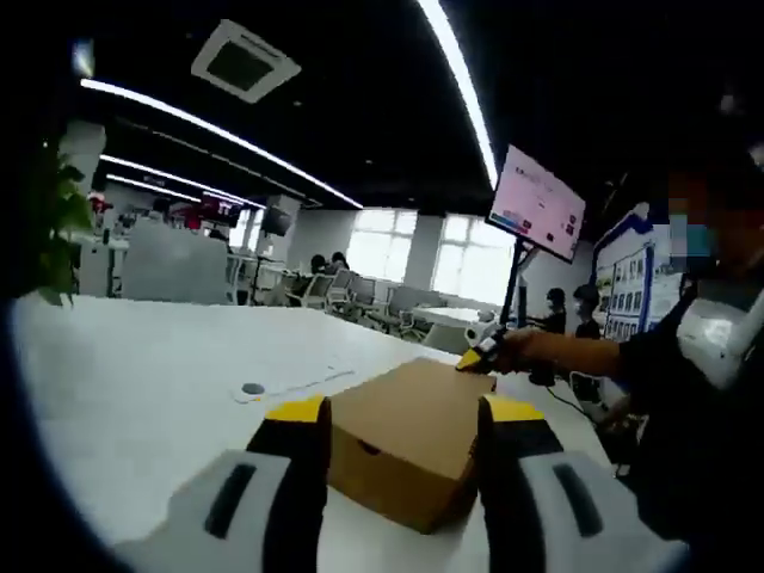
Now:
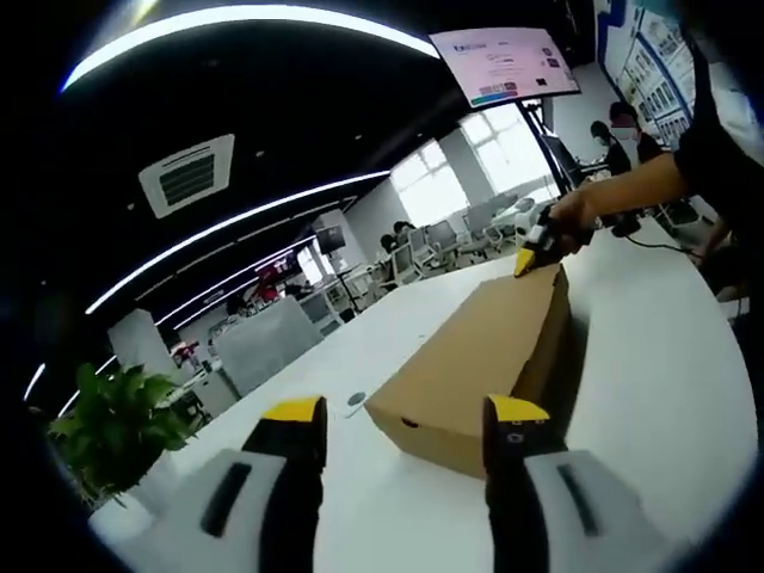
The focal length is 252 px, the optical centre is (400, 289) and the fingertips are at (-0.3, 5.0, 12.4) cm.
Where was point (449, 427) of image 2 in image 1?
[423, 465]
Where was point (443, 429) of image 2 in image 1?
[416, 464]
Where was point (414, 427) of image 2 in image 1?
[372, 454]
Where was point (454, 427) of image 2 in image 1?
[422, 467]
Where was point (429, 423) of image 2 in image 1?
[399, 455]
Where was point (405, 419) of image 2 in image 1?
[364, 443]
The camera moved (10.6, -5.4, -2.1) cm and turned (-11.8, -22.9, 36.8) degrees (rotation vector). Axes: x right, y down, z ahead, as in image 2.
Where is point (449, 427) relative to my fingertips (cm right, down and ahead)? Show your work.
In image 1: (423, 465)
Lens distortion: too large to triangulate
Depth by eye ≈ 16.3 cm
Right of the camera ≈ 3.6 cm
Down from the camera ≈ 10.2 cm
From the fingertips = (right, down, depth) − fingertips = (3.6, 10.2, 16.3) − (-0.3, 5.0, 12.4) = (3.9, 5.2, 3.9) cm
Would the fingertips close on that exact spot? no
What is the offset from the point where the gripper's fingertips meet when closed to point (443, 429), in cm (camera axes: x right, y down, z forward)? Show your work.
In image 1: (416, 464)
Lens distortion: too large to triangulate
Depth by eye ≈ 16.6 cm
Right of the camera ≈ 3.2 cm
Down from the camera ≈ 10.5 cm
From the fingertips = (right, down, depth) − fingertips = (3.2, 10.5, 16.6) − (-0.3, 5.0, 12.4) = (3.5, 5.5, 4.2) cm
Would the fingertips close on that exact spot? no
